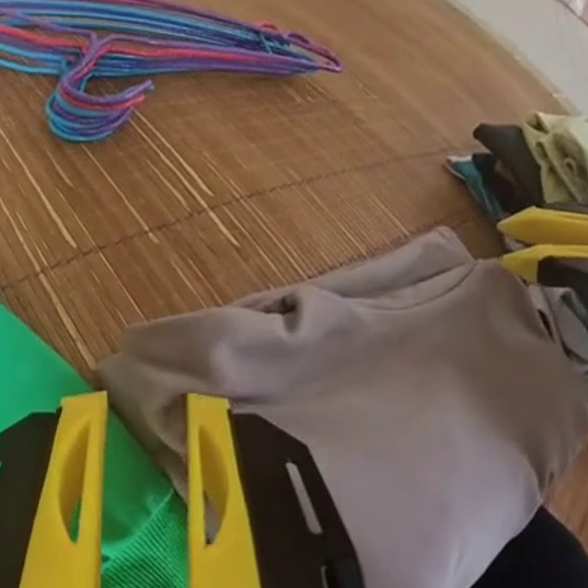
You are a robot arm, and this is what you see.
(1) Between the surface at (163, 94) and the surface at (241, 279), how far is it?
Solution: 24.0 centimetres
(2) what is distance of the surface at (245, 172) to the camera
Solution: 39.0 centimetres
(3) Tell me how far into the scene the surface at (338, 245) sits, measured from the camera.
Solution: 38.5 centimetres
